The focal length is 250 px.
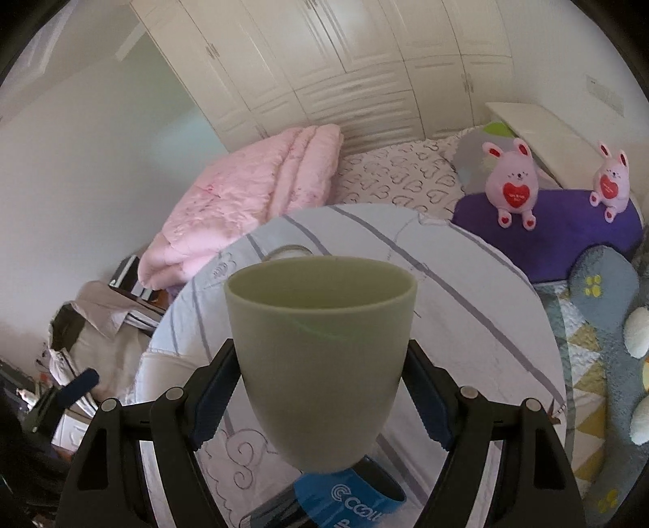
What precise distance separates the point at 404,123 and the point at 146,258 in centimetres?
179.7

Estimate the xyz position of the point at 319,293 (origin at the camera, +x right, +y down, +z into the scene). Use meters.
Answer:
(0.000, 0.008, 0.127)

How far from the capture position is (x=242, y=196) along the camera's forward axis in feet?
3.070

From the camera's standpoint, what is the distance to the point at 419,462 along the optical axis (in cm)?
13.7

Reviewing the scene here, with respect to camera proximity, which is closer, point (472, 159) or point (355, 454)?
point (355, 454)

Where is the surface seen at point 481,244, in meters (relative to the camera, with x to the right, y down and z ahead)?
(0.170, -0.035, 0.222)

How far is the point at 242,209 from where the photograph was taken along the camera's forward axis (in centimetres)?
88.1

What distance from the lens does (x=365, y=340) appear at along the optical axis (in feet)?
0.247

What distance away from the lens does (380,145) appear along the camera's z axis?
5.316 feet

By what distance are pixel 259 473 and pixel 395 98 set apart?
186.5 centimetres

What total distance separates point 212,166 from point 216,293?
4.714 feet

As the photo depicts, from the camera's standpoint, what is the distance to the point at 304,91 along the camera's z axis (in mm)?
1391

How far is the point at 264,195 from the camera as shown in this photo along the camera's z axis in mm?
892

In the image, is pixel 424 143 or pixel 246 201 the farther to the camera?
pixel 424 143

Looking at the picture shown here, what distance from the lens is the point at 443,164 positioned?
37.86 inches

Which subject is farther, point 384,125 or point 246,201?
point 384,125

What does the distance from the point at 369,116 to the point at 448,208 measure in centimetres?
109.3

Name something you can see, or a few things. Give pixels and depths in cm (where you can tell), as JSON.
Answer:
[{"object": "blue-labelled cup", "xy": [349, 500]}, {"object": "grey-green cup", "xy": [321, 358], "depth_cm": 7.5}]
